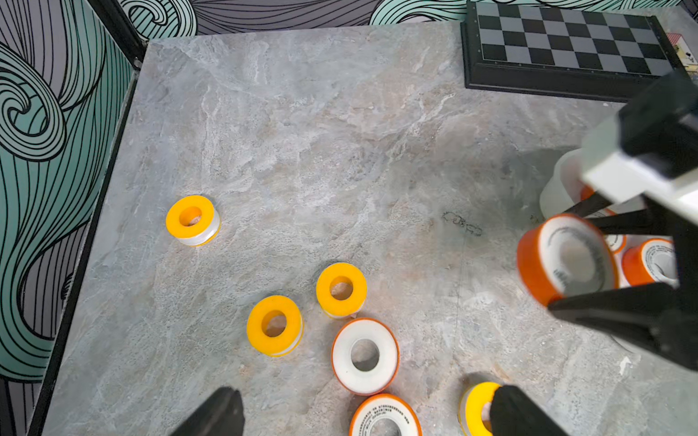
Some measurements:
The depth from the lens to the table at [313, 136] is 490mm.
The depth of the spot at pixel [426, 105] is 513mm.
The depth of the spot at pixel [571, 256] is 228mm.
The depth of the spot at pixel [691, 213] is 141mm.
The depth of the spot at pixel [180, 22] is 604mm.
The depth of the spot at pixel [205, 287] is 387mm.
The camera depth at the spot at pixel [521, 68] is 491mm.
